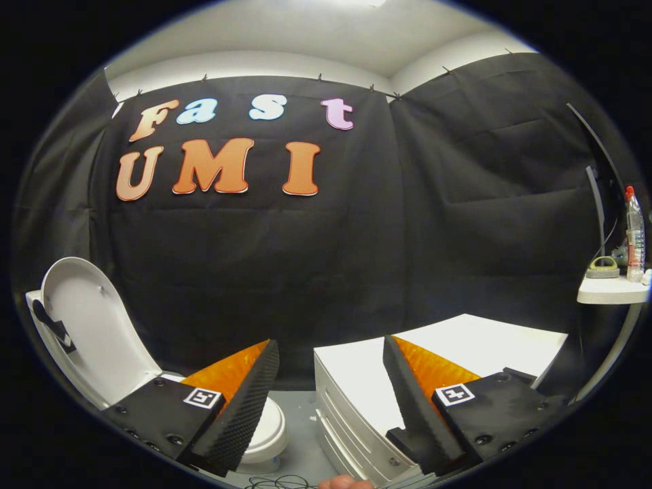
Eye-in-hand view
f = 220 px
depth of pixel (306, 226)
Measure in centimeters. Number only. 118.6
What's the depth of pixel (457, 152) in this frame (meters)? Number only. 1.031
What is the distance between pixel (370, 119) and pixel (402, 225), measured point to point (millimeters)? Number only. 930
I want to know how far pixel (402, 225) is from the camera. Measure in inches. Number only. 52.2
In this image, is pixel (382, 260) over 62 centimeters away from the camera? Yes.
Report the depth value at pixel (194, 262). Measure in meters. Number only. 1.033
